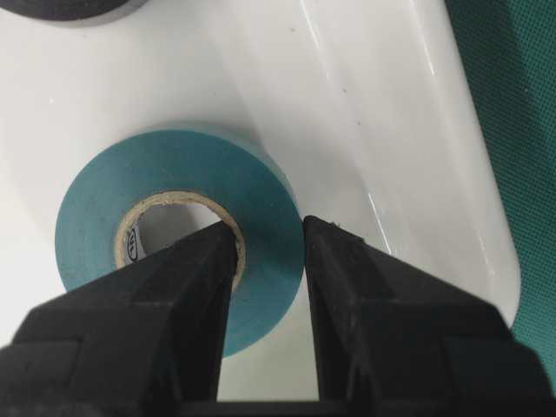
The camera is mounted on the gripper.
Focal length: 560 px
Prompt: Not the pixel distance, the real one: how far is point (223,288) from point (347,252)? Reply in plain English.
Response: It's about 4 centimeters.

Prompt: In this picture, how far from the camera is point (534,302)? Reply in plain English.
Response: It's 21 centimeters away.

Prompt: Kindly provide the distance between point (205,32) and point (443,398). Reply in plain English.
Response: My estimate is 13 centimeters.

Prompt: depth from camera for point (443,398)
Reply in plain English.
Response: 8 centimeters, roughly.

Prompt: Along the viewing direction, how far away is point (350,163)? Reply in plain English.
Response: Roughly 19 centimeters.

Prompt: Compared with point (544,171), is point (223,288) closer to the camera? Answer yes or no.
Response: Yes.

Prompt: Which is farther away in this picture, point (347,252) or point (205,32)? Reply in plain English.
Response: That would be point (205,32).

